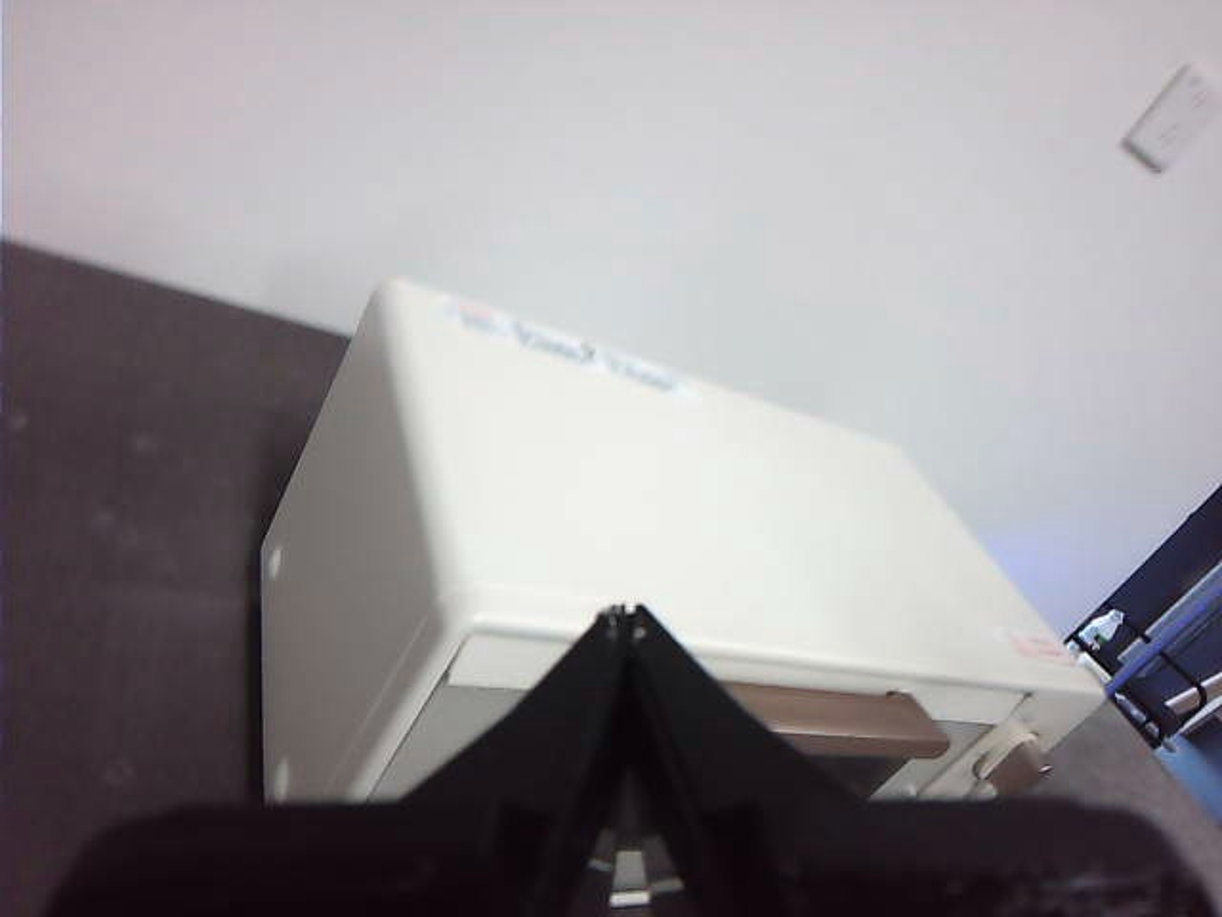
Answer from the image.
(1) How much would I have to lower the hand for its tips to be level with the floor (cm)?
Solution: Approximately 29.4 cm
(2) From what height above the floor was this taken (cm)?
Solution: Approximately 37.1 cm
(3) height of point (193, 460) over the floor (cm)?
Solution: Approximately 0.0 cm
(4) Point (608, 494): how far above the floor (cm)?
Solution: Approximately 20.5 cm
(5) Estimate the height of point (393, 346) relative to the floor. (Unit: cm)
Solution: Approximately 20.1 cm
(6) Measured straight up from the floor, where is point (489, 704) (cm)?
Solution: Approximately 16.5 cm
